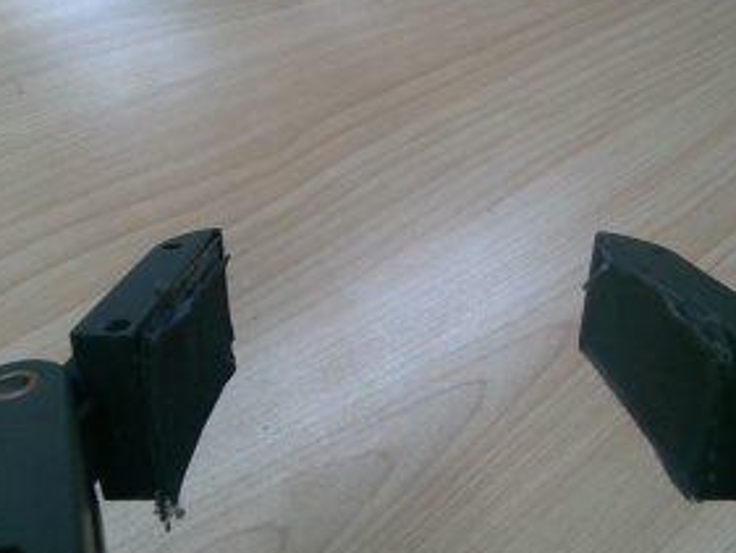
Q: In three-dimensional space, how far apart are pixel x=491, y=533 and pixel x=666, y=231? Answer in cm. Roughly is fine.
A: Estimated: 14 cm.
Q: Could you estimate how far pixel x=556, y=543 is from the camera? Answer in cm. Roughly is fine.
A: Roughly 16 cm.
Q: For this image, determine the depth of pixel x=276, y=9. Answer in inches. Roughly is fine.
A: Pixel x=276, y=9 sits about 11 in away.
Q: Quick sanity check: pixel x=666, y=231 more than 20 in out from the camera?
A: no
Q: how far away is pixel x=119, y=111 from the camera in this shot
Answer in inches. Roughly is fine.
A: I'd say 9 in.
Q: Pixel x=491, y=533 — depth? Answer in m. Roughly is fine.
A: The depth is 0.16 m.
